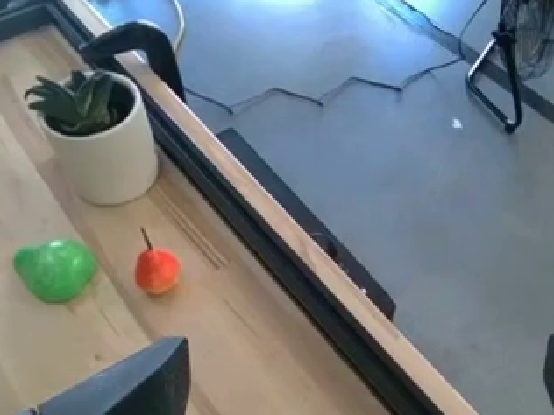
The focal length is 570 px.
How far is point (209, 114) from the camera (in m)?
1.78
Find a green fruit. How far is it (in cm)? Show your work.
Location: (55, 267)
Endpoints: (16, 271), (95, 271)
Apparent size = 95 - 16 = 79 px
Physical size ≈ 5.6 cm
Distance from the camera = focal length * physical size / apparent size = 570 * 5.6 / 79 = 40.4 cm
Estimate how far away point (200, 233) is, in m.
0.44
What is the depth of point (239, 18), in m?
2.08
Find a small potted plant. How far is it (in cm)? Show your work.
Location: (90, 107)
Endpoints: (71, 75), (137, 197)
Apparent size = sqrt((137 - 71)^2 + (197 - 75)^2) = 139 px
Physical size ≈ 10.1 cm
Distance from the camera = focal length * physical size / apparent size = 570 * 10.1 / 139 = 41.4 cm
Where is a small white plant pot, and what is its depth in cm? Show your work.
Location: (109, 160)
Endpoints: (62, 165), (148, 122)
Apparent size = sqrt((148 - 62)^2 + (165 - 122)^2) = 96 px
Physical size ≈ 7.2 cm
Distance from the camera = focal length * physical size / apparent size = 570 * 7.2 / 96 = 42.8 cm
